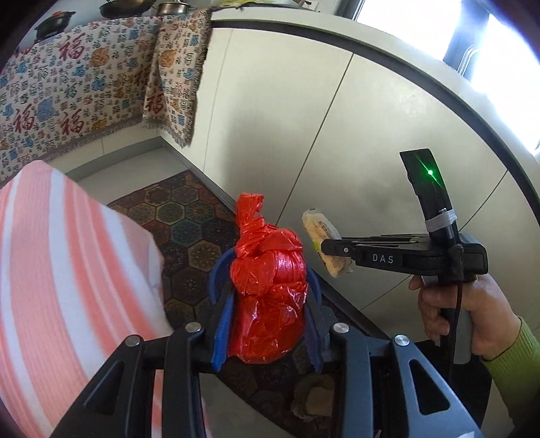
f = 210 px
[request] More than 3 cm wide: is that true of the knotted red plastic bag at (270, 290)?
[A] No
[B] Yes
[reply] B
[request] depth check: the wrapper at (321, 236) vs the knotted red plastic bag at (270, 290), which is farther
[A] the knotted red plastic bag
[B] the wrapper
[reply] B
